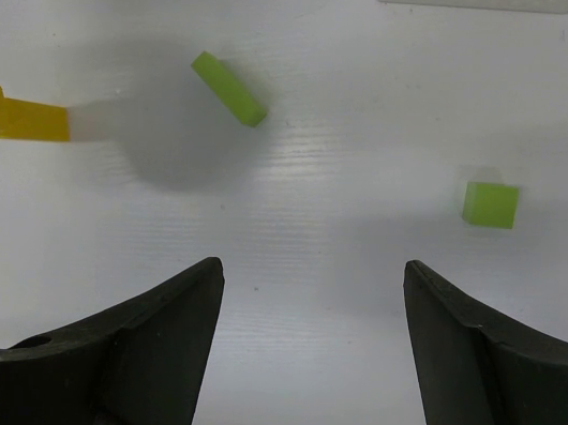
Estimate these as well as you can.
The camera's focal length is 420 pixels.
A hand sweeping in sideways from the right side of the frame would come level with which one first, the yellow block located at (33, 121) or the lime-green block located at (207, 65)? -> The lime-green block
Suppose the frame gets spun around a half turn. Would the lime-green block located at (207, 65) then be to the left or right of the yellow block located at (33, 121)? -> Left
